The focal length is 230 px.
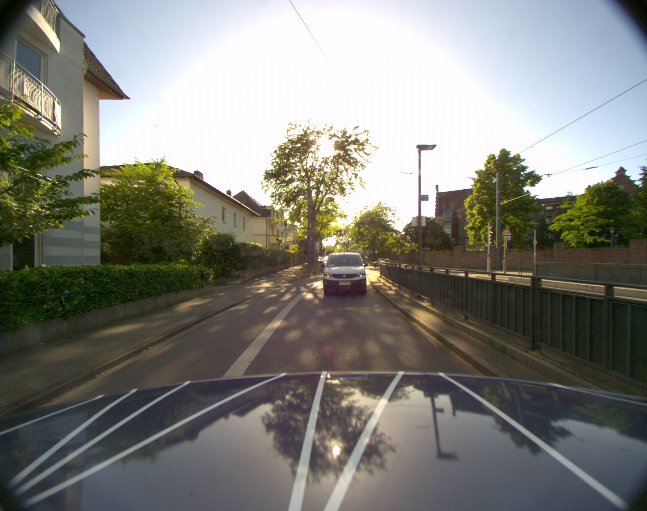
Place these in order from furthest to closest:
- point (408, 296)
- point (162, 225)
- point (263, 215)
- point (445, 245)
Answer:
point (445, 245)
point (263, 215)
point (162, 225)
point (408, 296)

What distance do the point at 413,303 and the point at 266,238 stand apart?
3443cm

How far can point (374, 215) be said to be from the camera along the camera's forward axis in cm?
4418

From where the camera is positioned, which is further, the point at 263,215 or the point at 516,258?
the point at 263,215

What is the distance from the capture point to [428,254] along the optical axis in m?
31.3

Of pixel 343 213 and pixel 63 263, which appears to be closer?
pixel 63 263

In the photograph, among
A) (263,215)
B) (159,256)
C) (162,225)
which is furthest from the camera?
(263,215)

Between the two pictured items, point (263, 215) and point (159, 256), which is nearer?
point (159, 256)

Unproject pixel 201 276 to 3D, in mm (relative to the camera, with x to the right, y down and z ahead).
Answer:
(-4795, 729, 8811)

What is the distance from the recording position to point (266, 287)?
12.4m

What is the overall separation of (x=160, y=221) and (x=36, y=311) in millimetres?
11543

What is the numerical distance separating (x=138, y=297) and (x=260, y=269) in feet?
35.0

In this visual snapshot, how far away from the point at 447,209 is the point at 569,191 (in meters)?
32.5

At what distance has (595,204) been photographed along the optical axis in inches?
2169

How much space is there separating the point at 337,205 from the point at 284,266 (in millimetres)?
17037

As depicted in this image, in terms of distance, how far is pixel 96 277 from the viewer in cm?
468

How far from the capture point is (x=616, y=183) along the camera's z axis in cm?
6090

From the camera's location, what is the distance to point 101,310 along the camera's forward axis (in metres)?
4.81

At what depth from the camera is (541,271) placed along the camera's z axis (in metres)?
13.9

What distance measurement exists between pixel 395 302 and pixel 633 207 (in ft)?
87.1

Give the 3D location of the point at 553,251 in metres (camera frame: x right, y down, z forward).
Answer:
(21.28, -0.65, 21.15)

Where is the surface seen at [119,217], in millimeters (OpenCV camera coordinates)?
(-11847, -2315, 13106)

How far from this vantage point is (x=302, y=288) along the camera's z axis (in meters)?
12.3
